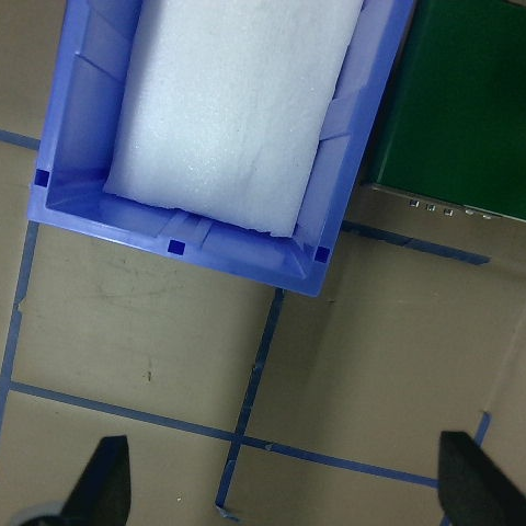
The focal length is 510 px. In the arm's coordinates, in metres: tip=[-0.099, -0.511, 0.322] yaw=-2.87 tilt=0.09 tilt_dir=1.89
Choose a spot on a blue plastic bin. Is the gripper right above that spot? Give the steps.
Blue plastic bin: pixel (174, 243)
Spot straight below the gripper: (252, 258)
Offset right in the image ≈ -0.054 m
Offset up in the image ≈ 0.036 m
Image right, in the arm's axes = (cos(yaw), sin(yaw)) = (cos(-2.87), sin(-2.87)) = (-0.963, -0.268)
Image up, in the arm's axes = (-sin(yaw), cos(yaw)) = (0.268, -0.963)
Move = offset right × image right + offset up × image up = -0.054 × (-0.963, -0.268) + 0.036 × (0.268, -0.963) = (0.062, -0.020) m
New position = tip + move = (-0.099, -0.511) + (0.062, -0.020) = (-0.037, -0.531) m
Distance to move = √(0.062² + (-0.020)²) = 0.065 m
Lined up (within 0.02 m)? 0.065 ≥ 0.02, so no
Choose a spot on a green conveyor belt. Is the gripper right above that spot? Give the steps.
Green conveyor belt: pixel (501, 111)
Spot straight below the gripper: (252, 258)
Offset right in the image ≈ 0.187 m
Offset up in the image ≈ 0.126 m
Image right, in the arm's axes = (cos(yaw), sin(yaw)) = (cos(-2.87), sin(-2.87)) = (-0.963, -0.268)
Image up, in the arm's axes = (-sin(yaw), cos(yaw)) = (0.268, -0.963)
Move = offset right × image right + offset up × image up = 0.187 × (-0.963, -0.268) + 0.126 × (0.268, -0.963) = (-0.146, -0.171) m
New position = tip + move = (-0.099, -0.511) + (-0.146, -0.171) = (-0.245, -0.682) m
Distance to move = √((-0.146)² + (-0.171)²) = 0.225 m
Lined up (within 0.02 m)? 0.225 ≥ 0.02, so no
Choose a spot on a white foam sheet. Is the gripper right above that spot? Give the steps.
White foam sheet: pixel (227, 99)
Spot straight below the gripper: (252, 258)
Offset right in the image ≈ -0.021 m
Offset up in the image ≈ 0.140 m
Image right, in the arm's axes = (cos(yaw), sin(yaw)) = (cos(-2.87), sin(-2.87)) = (-0.963, -0.268)
Image up, in the arm's axes = (-sin(yaw), cos(yaw)) = (0.268, -0.963)
Move = offset right × image right + offset up × image up = -0.021 × (-0.963, -0.268) + 0.140 × (0.268, -0.963) = (0.058, -0.129) m
New position = tip + move = (-0.099, -0.511) + (0.058, -0.129) = (-0.041, -0.640) m
Distance to move = √(0.058² + (-0.129)²) = 0.141 m
Lined up (within 0.02 m)? 0.141 ≥ 0.02, so no
